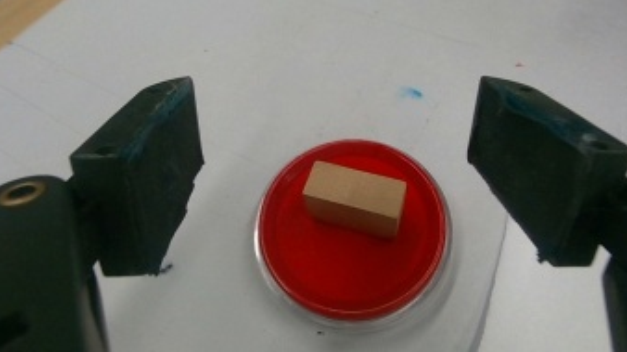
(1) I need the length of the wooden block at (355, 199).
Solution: 3.6 centimetres
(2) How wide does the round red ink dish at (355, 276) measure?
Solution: 7.6 centimetres
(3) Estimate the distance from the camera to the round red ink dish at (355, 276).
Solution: 15.1 centimetres
